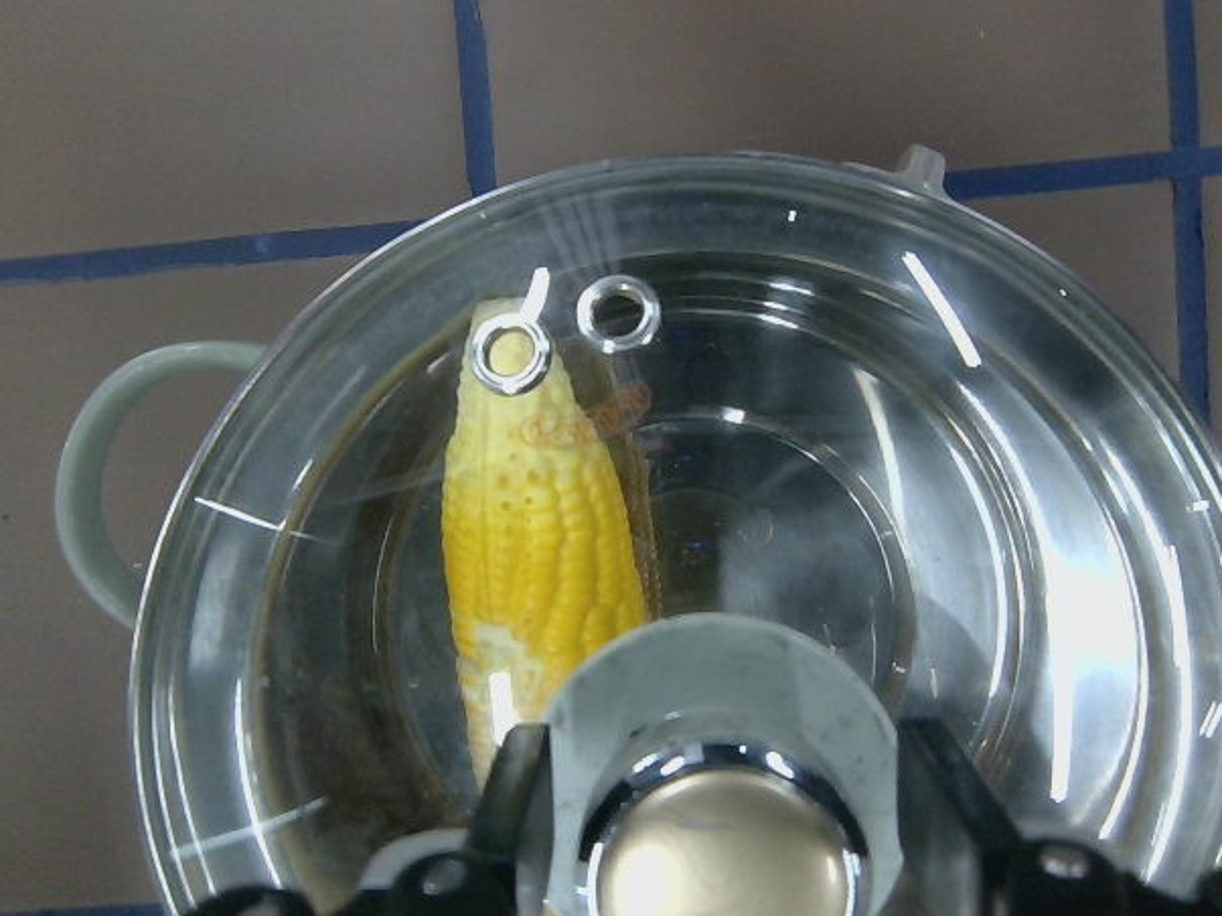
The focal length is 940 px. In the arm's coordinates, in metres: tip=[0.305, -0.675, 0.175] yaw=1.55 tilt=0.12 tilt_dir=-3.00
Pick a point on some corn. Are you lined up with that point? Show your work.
Corn: at (538, 550)
Going straight down, the gripper lands at: (721, 768)
Error right in the picture ~ -0.037 m
Error up in the picture ~ 0.032 m
Picture right, in the arm's axes = (cos(yaw), sin(yaw)) = (cos(1.55), sin(1.55)) = (0.021, 1.000)
Picture up, in the arm's axes = (-sin(yaw), cos(yaw)) = (-1.000, 0.021)
Move = error right * picture right + error up * picture up = -0.037 * (0.021, 1.000) + 0.032 * (-1.000, 0.021) = (-0.033, -0.036) m
New position = tip + move = (0.305, -0.675) + (-0.033, -0.036) = (0.272, -0.711) m
Distance to move = sqrt((-0.033)**2 + (-0.036)**2) = 0.049 m
Lined up (within 0.02 m)? 0.049 >= 0.02, so no
